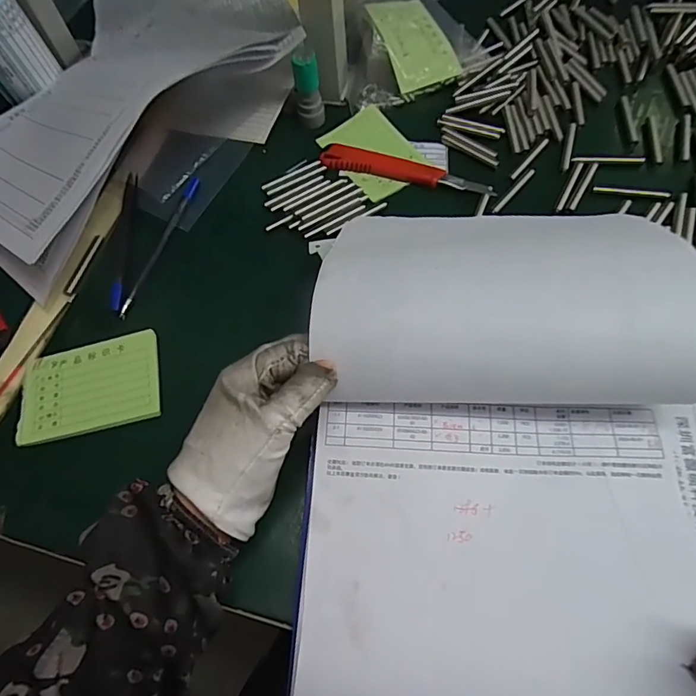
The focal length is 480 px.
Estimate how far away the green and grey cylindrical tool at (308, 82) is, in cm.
41.7
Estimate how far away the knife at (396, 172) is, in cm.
41.1
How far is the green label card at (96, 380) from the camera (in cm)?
34.5
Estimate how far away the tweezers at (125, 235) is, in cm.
40.0
